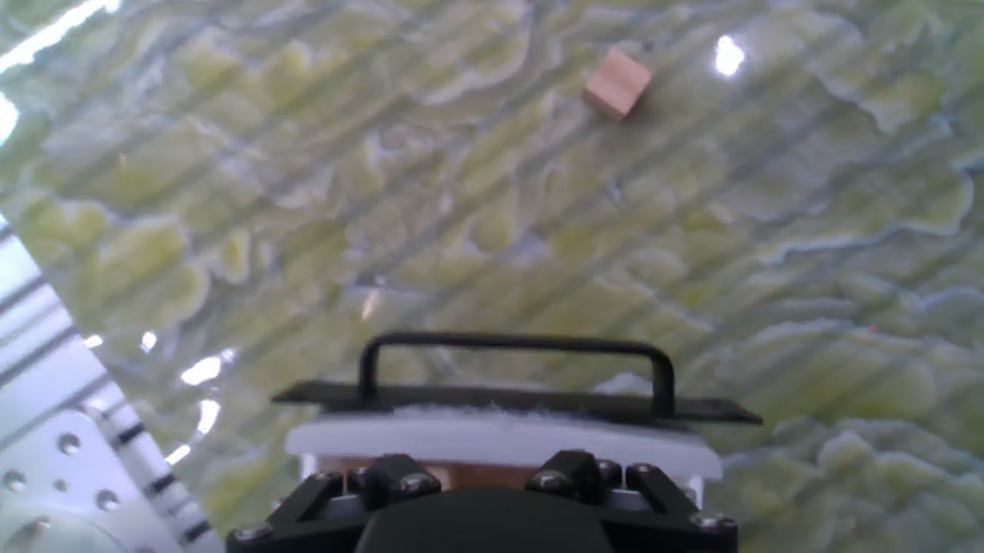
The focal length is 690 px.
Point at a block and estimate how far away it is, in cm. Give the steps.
Position in the image: (617, 85)
Edges: (597, 72), (638, 99)
Span in pixels = √((638 - 597)² + (99 - 72)²) = 49 px
Actual span ≈ 3.0 cm
Depth = focal length × actual span / span in pixels = 690 × 3.0 / 49 = 42.2 cm
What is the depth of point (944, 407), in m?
0.45
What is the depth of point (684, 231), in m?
0.45
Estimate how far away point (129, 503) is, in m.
0.46
